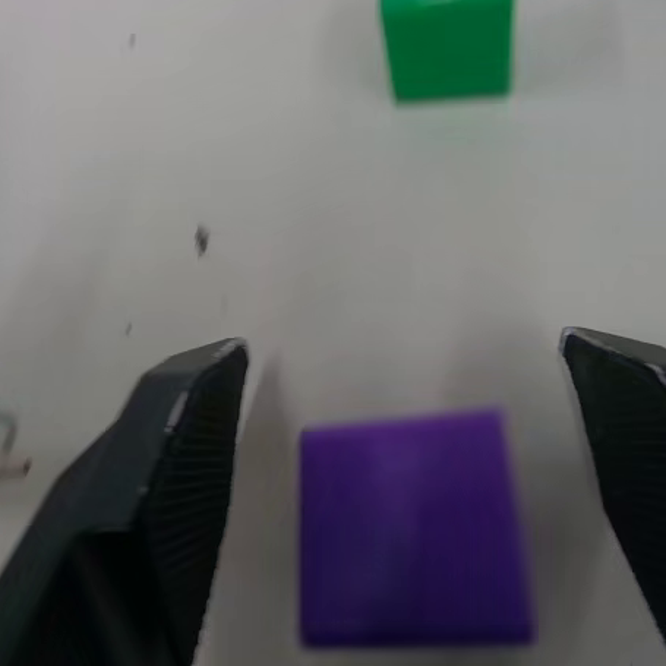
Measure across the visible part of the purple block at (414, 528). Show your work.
Physical size ≈ 3.0 cm
Opposite edges: (301, 531), (519, 527)
Size in pixels = sqrt((519 - 301)^2 + (531 - 527)^2) = 218 px
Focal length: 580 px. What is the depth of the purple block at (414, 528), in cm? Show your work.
Distance from the camera = focal length * physical size / size in pixels = 580 * 3.0 / 218 = 8.0 cm
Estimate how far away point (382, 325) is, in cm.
11.5
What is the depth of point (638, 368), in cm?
7.8
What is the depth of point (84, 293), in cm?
13.4
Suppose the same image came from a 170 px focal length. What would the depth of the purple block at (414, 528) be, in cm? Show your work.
Distance from the camera = focal length * physical size / size in pixels = 170 * 3.0 / 218 = 2.3 cm
